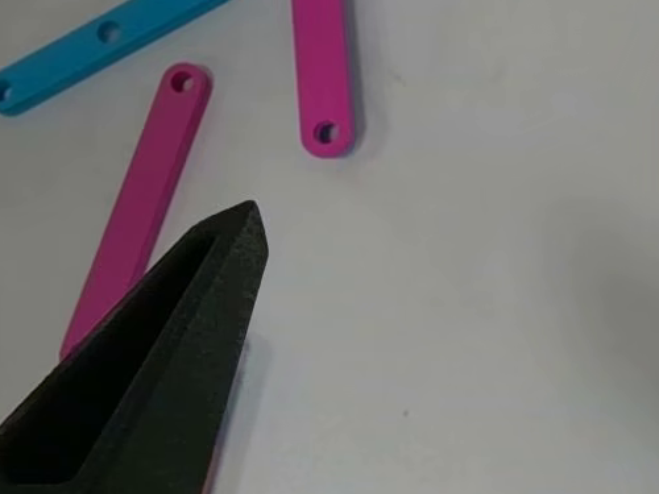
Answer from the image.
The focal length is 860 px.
> Find the distance between the spot at x=588, y=389 and the camera. Use cm.
About 29.0 centimeters.
> Guess how far the spot at x=233, y=186 is from the lens. Use cm.
Maybe 35.3 centimeters.
> Camera distance of the spot at x=571, y=328 in cm?
The depth is 29.7 centimeters.
> The spot at x=243, y=428 or the spot at x=178, y=337, which one's closer?
The spot at x=178, y=337.
> How far apart, point to point, are the spot at x=233, y=186 and the spot at x=266, y=82 in cm?
Looks like 4.5 centimeters.
> Distance of the spot at x=266, y=82 from the lens in cm?
Maybe 36.0 centimeters.
